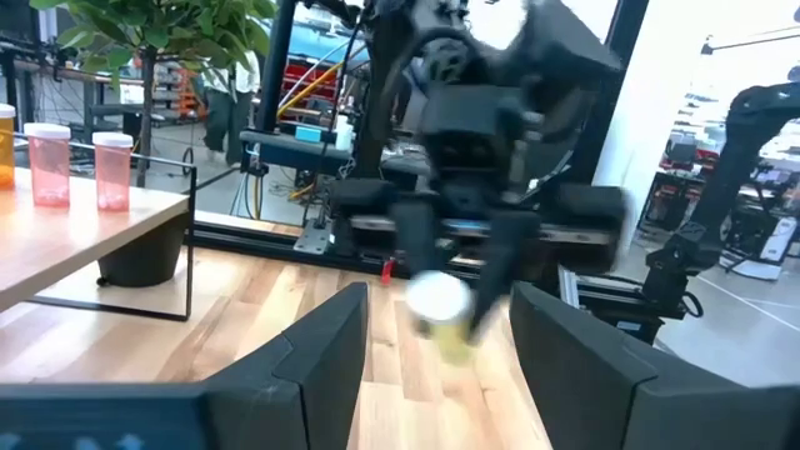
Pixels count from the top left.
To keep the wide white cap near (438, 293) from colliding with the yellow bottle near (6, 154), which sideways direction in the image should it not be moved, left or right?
left

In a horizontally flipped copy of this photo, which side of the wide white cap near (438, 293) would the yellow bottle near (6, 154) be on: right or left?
right

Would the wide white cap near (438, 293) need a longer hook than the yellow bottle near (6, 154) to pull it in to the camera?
no

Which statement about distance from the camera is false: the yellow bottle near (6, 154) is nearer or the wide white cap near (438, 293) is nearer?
the yellow bottle is nearer

